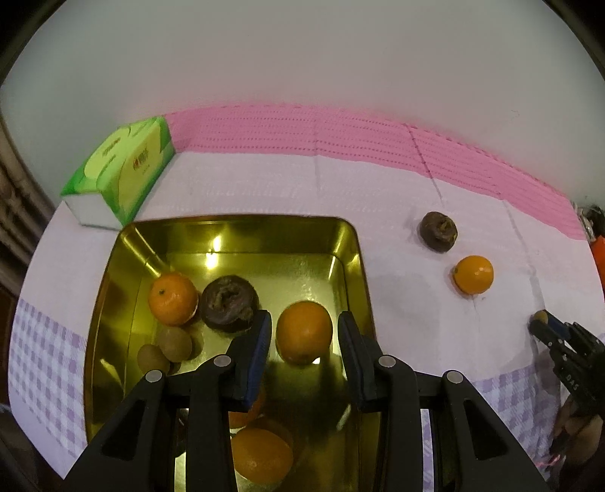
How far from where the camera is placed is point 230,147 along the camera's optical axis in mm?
298

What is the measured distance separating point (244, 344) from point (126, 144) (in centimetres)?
28.3

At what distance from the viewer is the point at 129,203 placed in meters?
0.214

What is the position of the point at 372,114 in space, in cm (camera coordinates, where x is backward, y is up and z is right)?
(-36.3, 26.4, 13.0)

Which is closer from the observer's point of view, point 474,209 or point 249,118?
point 474,209

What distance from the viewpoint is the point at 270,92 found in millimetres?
338

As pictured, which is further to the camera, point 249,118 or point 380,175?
point 249,118

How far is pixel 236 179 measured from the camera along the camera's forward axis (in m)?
0.265

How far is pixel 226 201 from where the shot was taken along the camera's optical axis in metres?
0.247

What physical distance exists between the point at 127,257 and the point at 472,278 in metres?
0.323

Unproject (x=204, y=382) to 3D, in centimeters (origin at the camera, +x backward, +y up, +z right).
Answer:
(-6.3, -4.1, -3.2)

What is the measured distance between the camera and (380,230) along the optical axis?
235 millimetres

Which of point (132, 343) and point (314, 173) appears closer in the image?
point (132, 343)

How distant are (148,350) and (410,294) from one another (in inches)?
9.02

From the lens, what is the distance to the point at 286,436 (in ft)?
0.437

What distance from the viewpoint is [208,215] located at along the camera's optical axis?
0.546 feet

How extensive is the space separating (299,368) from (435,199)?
26.4 centimetres

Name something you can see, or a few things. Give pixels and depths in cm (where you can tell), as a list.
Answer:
- green tissue box [121, 170]: 18.9 cm
- gold tin [352, 265]: 17.1 cm
- orange [303, 331]
